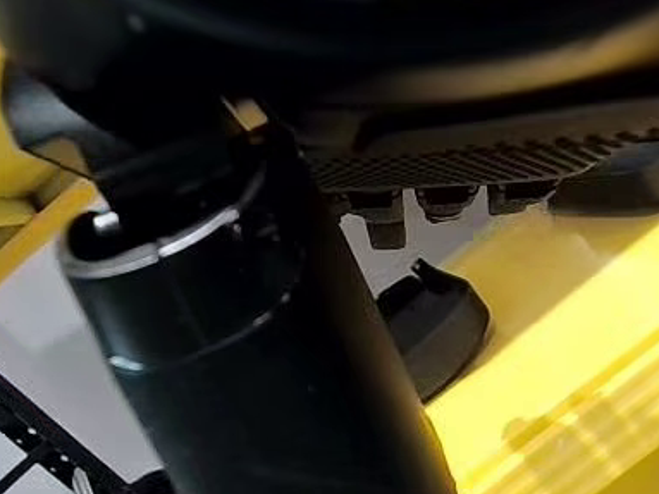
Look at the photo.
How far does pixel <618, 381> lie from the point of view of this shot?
Roughly 250 mm.
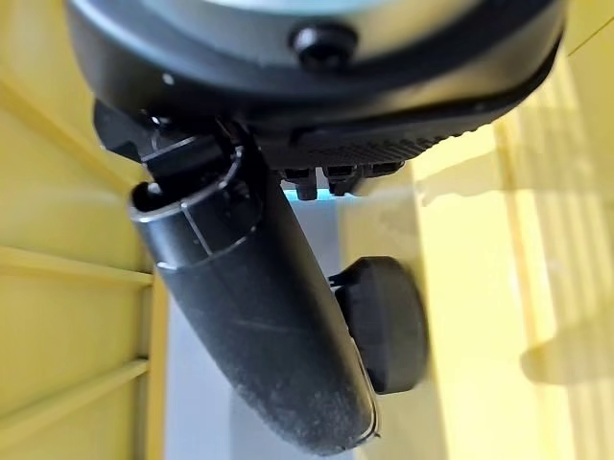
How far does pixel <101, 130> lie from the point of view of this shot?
Roughly 57 mm.
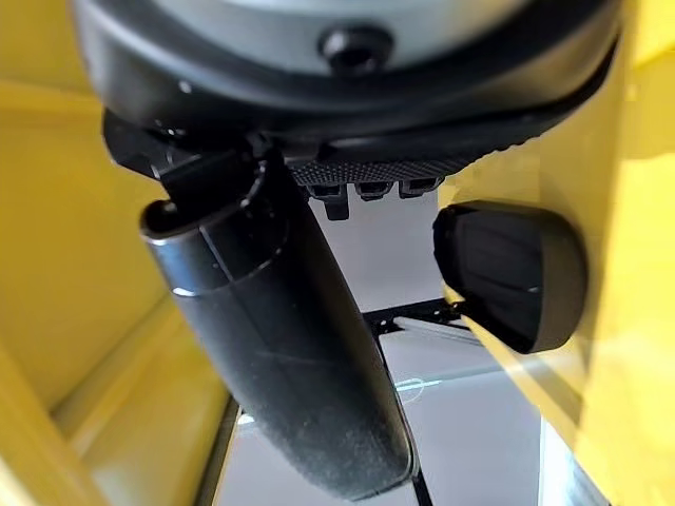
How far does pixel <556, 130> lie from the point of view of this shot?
Roughly 257 mm.
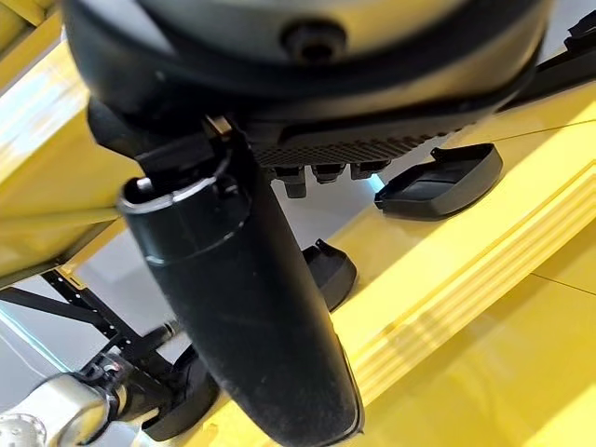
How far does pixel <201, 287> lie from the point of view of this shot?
Roughly 61 mm.
